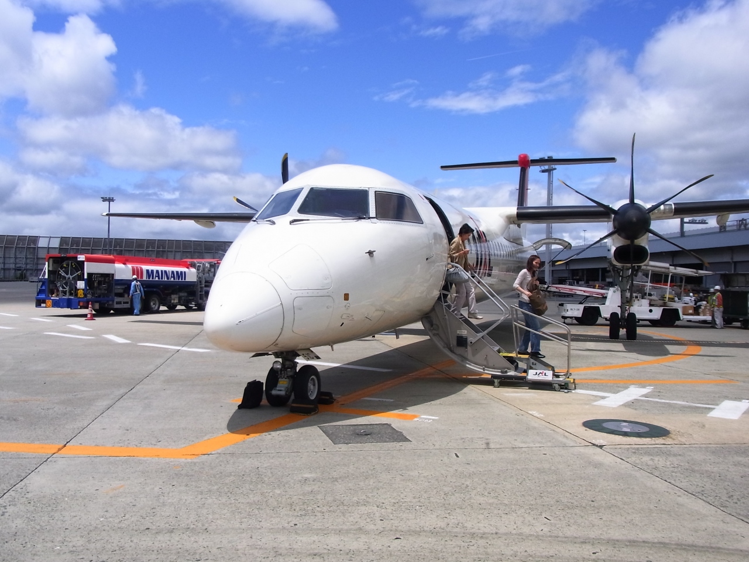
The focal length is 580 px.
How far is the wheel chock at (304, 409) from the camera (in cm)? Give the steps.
Edge pixels: (289, 407), (318, 410)
Real size ~ 33.9 cm
Size in the image = sqrt((318 - 289)**2 + (410 - 407)**2) = 29 px
Distance = focal length * real size / size in the image = 580 * 33.9 / 29 = 678.0 cm
